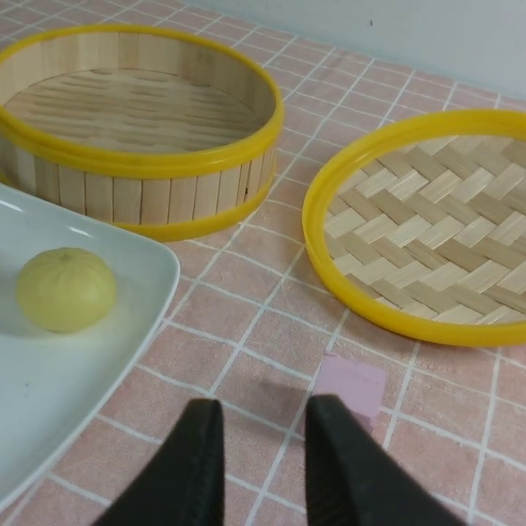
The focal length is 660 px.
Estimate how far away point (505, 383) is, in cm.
39.9
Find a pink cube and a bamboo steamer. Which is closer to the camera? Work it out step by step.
Pink cube: at (353, 380), depth: about 34.2 cm
Bamboo steamer: at (136, 112), depth: about 55.2 cm
Depths: 34.2 < 55.2
Closer to the camera: pink cube
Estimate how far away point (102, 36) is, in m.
0.58
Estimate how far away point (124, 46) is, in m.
0.59
